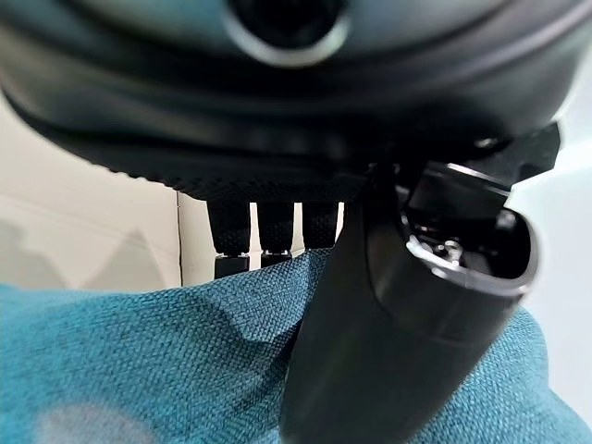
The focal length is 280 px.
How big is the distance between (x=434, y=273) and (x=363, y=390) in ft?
0.151

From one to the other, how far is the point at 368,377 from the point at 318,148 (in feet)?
0.224

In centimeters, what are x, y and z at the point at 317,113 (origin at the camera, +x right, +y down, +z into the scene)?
(0.2, -2.6, 6.0)

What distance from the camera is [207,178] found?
0.273ft

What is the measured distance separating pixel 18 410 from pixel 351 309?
0.355ft

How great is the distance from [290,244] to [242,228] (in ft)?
0.086

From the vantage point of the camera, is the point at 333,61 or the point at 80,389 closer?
the point at 333,61

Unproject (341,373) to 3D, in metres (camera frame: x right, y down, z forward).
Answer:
(0.010, 0.044, 0.088)

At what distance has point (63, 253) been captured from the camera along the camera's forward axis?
0.883 feet

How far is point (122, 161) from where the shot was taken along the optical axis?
0.074 m

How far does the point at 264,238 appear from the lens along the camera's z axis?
0.463 ft

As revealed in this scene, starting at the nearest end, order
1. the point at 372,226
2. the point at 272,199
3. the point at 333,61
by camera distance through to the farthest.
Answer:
1. the point at 333,61
2. the point at 372,226
3. the point at 272,199

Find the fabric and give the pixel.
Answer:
(186, 369)

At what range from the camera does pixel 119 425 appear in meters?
0.087

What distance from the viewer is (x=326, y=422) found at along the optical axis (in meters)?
0.093

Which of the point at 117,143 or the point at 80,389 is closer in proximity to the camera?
the point at 117,143

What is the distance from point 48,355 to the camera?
0.098m

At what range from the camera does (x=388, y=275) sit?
7.1 cm
